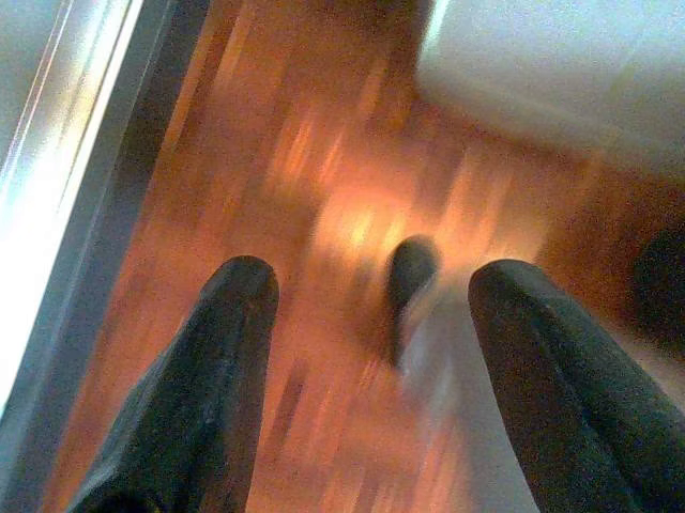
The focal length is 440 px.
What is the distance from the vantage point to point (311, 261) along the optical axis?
0.664 metres

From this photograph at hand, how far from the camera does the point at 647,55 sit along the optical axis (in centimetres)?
41.4

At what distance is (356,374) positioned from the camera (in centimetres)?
66.1

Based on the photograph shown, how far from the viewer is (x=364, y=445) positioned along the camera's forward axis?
660mm

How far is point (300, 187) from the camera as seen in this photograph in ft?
2.184

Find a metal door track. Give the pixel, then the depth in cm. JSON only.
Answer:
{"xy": [63, 214], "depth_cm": 55.5}

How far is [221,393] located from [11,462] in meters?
0.777

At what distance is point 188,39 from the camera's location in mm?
662

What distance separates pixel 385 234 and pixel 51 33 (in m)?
0.509

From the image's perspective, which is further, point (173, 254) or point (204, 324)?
point (173, 254)

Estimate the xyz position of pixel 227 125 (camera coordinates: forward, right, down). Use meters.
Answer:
(0.667, -0.179, -0.206)

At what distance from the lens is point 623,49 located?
415 millimetres

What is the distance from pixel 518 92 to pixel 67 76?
0.588 m

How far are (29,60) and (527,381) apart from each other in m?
0.641

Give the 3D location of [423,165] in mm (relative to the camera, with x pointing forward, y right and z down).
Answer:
(660, 125, -142)

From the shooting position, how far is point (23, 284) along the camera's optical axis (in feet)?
1.787

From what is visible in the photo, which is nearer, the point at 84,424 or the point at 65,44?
the point at 65,44

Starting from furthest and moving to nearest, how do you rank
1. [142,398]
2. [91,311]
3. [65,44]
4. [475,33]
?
[91,311] → [65,44] → [475,33] → [142,398]
